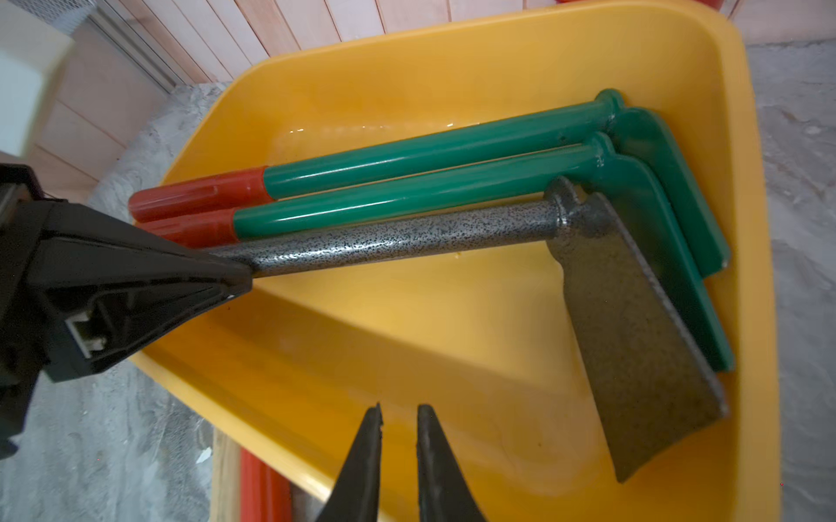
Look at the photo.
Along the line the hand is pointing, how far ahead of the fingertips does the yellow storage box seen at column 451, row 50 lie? 0.185 m
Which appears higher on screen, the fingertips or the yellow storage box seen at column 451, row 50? The yellow storage box seen at column 451, row 50
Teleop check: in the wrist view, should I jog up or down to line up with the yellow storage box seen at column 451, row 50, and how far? Up 0.118 m
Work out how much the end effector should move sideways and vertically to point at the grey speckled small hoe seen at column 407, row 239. Right 0.002 m, up 0.027 m
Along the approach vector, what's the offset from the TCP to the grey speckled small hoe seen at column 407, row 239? 0.080 m
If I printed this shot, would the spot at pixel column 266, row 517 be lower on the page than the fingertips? Yes
